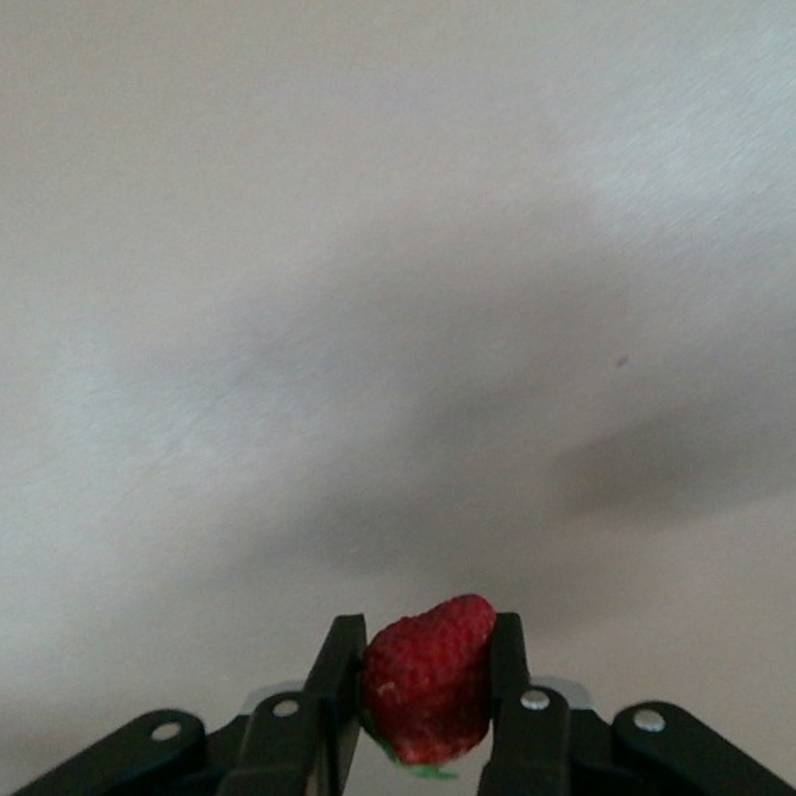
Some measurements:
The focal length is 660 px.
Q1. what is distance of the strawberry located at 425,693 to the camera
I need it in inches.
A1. 5.0 inches.

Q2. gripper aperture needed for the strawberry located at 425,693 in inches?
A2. 1.0 inches.

